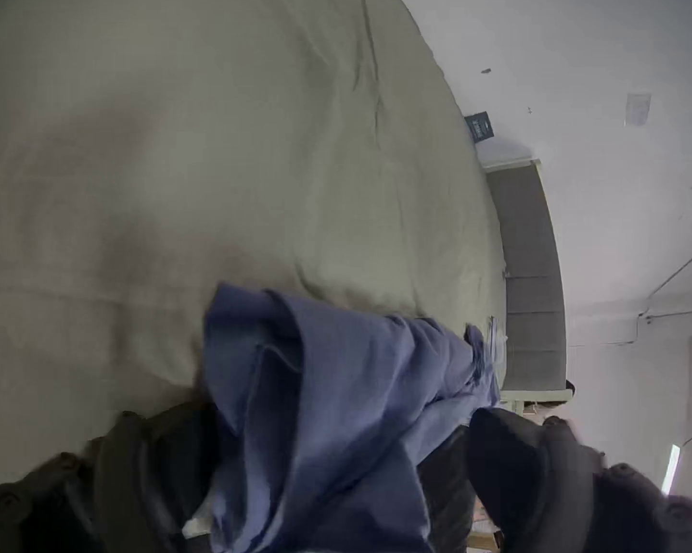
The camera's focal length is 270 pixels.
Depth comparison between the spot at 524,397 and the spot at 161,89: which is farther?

the spot at 524,397

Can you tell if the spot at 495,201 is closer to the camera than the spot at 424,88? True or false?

false

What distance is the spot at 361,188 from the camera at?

18.7 cm

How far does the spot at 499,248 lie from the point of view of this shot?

104.7 cm

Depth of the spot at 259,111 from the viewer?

11.5 cm

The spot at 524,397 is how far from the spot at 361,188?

112.9 cm

